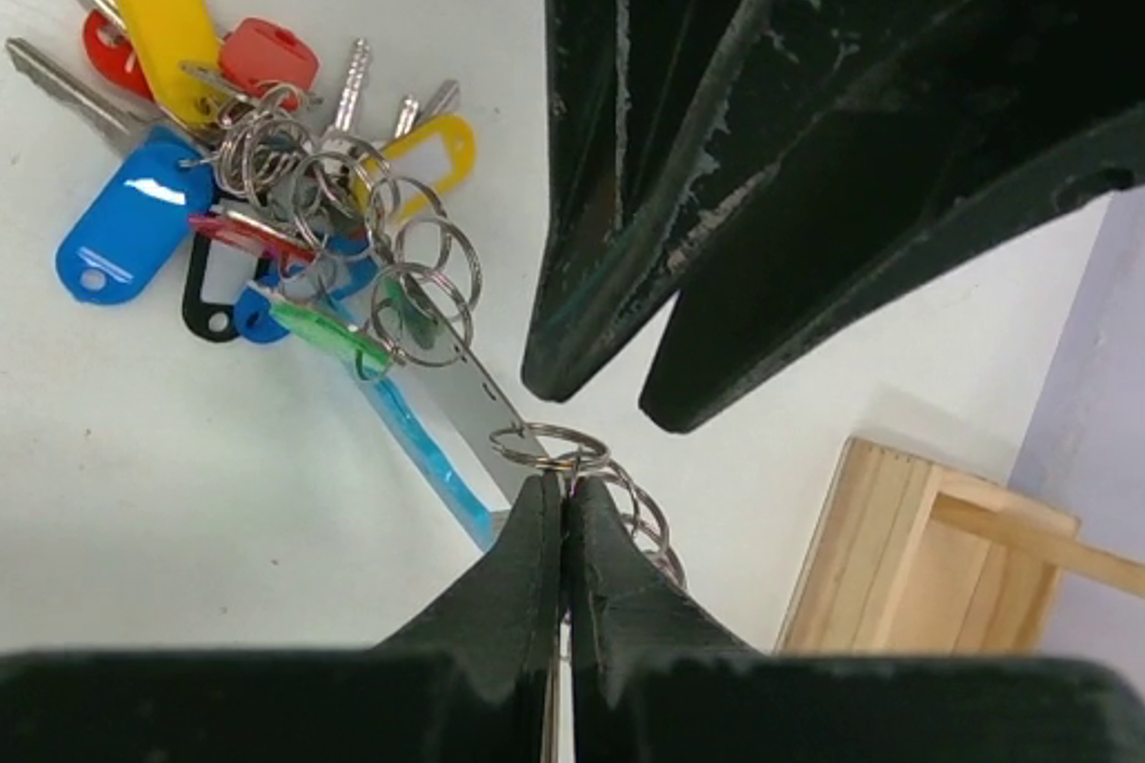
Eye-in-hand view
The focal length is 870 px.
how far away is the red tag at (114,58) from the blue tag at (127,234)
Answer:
4.4 cm.
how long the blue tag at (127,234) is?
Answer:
4.9 cm.
